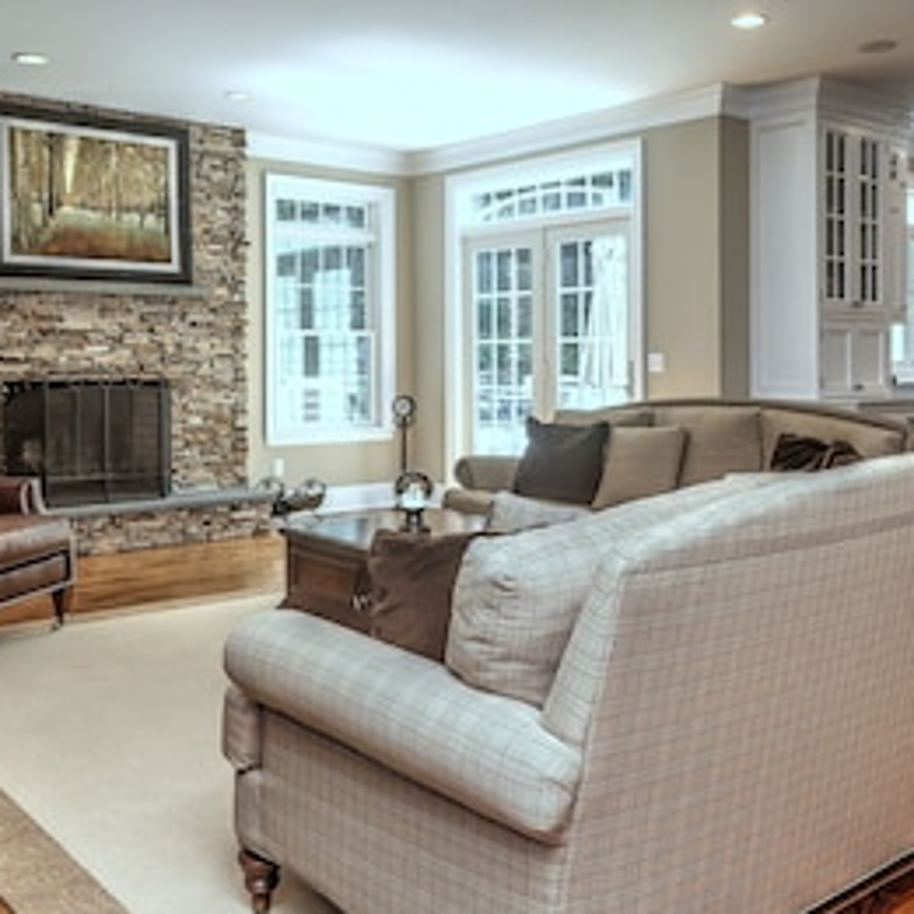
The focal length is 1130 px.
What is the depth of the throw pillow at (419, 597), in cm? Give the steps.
Edge pixels: (421, 532), (421, 657)
True span ≈ 21.5 cm
Span in the image = 657 − 532 = 125 px
Depth = focal length × true span ÷ span in the image = 1130 × 21.5 ÷ 125 = 194.4 cm
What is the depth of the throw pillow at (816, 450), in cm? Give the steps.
Edge pixels: (769, 457), (864, 457)
True span ≈ 37.0 cm
Span in the image = 864 − 769 = 95 px
Depth = focal length × true span ÷ span in the image = 1130 × 37.0 ÷ 95 = 440.1 cm
